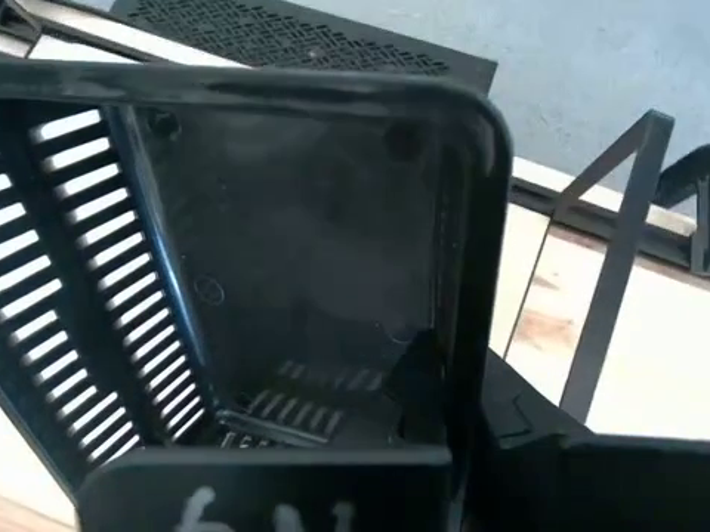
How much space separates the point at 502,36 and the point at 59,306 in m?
1.441

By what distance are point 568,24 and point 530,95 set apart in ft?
0.867

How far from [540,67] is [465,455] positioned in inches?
56.82

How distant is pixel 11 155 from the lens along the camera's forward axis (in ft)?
0.454

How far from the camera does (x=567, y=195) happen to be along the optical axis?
308 millimetres

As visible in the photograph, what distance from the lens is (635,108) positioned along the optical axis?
1260mm

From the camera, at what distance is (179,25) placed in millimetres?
745

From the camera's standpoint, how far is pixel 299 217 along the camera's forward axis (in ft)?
0.520

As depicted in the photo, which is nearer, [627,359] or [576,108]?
[627,359]

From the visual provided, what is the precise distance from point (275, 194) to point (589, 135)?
1.314 m

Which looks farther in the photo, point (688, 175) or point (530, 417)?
point (688, 175)

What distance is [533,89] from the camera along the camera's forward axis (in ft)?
4.222

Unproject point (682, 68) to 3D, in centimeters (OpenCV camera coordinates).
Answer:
(92.1, -55.6, 128.3)

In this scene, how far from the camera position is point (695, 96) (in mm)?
1262

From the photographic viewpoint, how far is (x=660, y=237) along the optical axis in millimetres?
351

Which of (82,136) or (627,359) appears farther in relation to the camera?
(627,359)

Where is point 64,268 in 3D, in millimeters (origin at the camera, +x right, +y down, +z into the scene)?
(-91, 1, 156)
